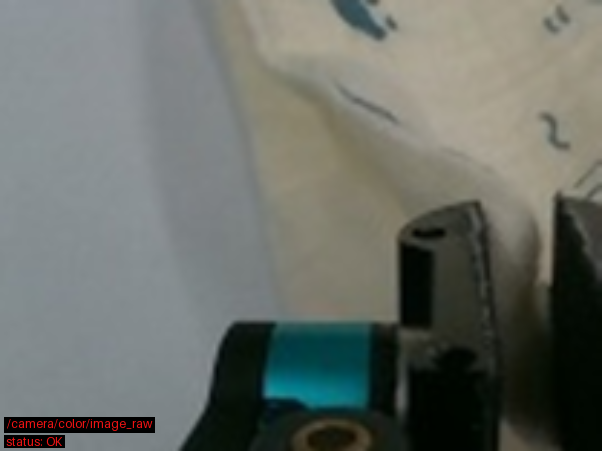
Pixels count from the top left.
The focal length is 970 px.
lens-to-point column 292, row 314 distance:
13 cm
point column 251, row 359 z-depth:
8 cm
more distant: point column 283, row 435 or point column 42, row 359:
point column 42, row 359
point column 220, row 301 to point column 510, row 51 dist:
6 cm
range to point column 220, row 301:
14 cm
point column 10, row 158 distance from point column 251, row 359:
10 cm
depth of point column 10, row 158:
17 cm
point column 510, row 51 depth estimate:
15 cm
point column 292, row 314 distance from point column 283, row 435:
6 cm
